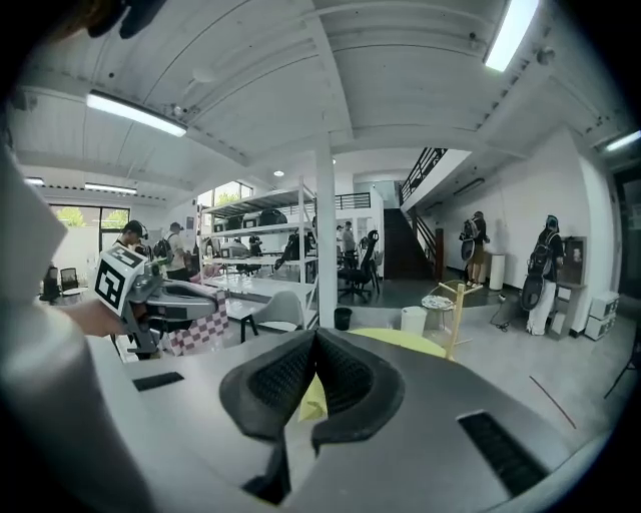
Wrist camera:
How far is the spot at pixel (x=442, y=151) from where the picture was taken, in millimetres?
2681 millimetres

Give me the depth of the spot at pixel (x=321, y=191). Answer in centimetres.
203.7 centimetres

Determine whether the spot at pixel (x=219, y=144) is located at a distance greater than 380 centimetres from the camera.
no

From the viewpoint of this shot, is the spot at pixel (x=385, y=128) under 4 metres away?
yes

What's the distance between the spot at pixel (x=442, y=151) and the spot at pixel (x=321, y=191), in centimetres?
349.6 centimetres

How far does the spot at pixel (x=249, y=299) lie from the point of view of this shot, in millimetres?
2812 millimetres

